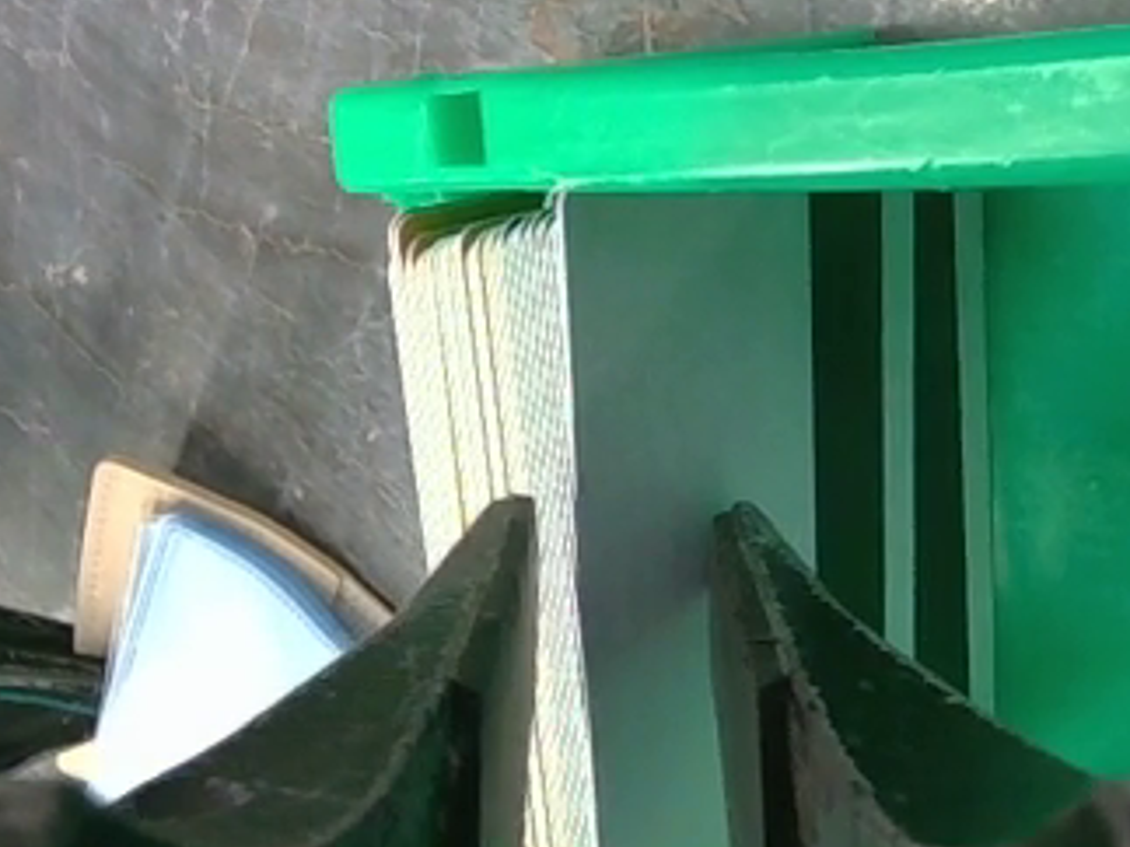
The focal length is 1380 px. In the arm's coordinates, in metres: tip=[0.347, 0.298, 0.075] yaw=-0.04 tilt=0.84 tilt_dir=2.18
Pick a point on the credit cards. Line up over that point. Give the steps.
Credit cards: pixel (662, 397)
Where the gripper would land: (618, 527)
Gap right in the picture ≈ 0.003 m
Gap up in the picture ≈ 0.014 m
Picture right, in the arm's axes = (cos(yaw), sin(yaw)) = (cos(-0.04), sin(-0.04)) = (0.999, -0.040)
Picture up, in the arm's axes = (-sin(yaw), cos(yaw)) = (0.040, 0.999)
Move = gap right × picture right + gap up × picture up = 0.003 × (0.999, -0.040) + 0.014 × (0.040, 0.999) = (0.004, 0.014) m
New position = tip + move = (0.347, 0.298) + (0.004, 0.014) = (0.351, 0.312) m
Distance to move = √(0.004² + 0.014²) = 0.015 m
Lined up before the move (within 0.02 m)? 0.015 < 0.02, so yes
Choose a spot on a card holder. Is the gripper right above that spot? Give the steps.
Card holder: pixel (190, 572)
Where the gripper would land: (618, 527)
Gap right in the picture ≈ -0.141 m
Gap up in the picture ≈ -0.056 m
Picture right, in the arm's axes = (cos(yaw), sin(yaw)) = (cos(-0.04), sin(-0.04)) = (0.999, -0.040)
Picture up, in the arm's axes = (-sin(yaw), cos(yaw)) = (0.040, 0.999)
Move = gap right × picture right + gap up × picture up = -0.141 × (0.999, -0.040) + (-0.056) × (0.040, 0.999) = (-0.143, -0.050) m
New position = tip + move = (0.347, 0.298) + (-0.143, -0.050) = (0.204, 0.248) m
Distance to move = √((-0.143)² + (-0.050)²) = 0.151 m
Lined up (within 0.02 m)? 0.151 ≥ 0.02, so no
